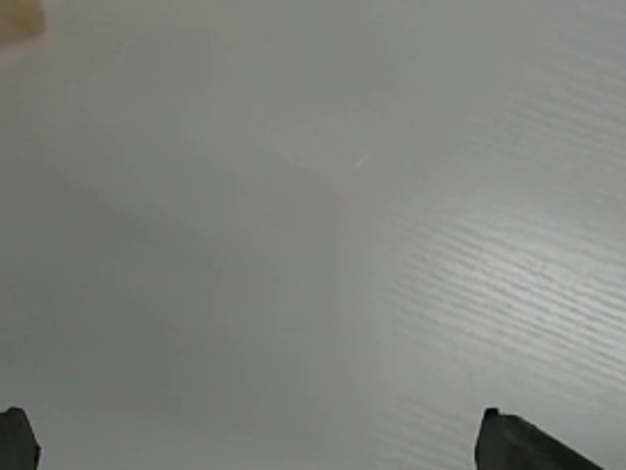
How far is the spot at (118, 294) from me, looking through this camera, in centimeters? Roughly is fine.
30
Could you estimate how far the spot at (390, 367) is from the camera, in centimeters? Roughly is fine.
30
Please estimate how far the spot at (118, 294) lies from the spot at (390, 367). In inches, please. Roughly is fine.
4
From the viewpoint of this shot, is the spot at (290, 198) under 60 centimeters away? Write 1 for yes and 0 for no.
1
